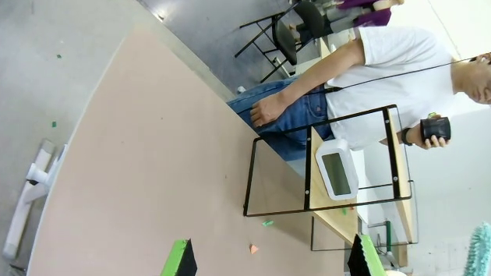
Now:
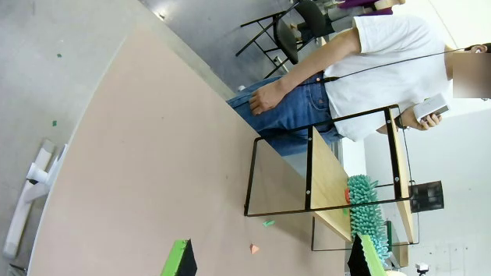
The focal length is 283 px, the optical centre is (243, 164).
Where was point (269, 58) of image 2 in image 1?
[268, 59]
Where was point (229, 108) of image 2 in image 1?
[228, 109]
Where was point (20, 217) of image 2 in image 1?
[20, 217]
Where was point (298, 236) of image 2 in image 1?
[298, 237]
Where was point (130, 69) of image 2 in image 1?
[129, 69]
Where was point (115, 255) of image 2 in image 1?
[115, 255]
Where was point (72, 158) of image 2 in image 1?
[72, 159]
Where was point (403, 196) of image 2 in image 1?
[402, 195]
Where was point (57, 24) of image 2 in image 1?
[56, 25]
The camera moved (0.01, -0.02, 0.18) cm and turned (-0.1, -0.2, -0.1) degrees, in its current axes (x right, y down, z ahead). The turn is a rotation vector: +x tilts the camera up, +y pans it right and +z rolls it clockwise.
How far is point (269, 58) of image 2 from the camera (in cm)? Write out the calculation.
In image 1: (268, 59)
Lens distortion: too large to triangulate
Depth ≈ 306.7 cm
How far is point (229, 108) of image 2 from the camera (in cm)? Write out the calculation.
In image 1: (228, 109)
Lens distortion: small
Corrected for the turn = (228, 109) rotated by (0.1, 0.2, 0.1) degrees = (229, 108)
Parallax in x = 229 - 229 = 0 px, too small to triangulate
Depth ≈ 65.4 cm
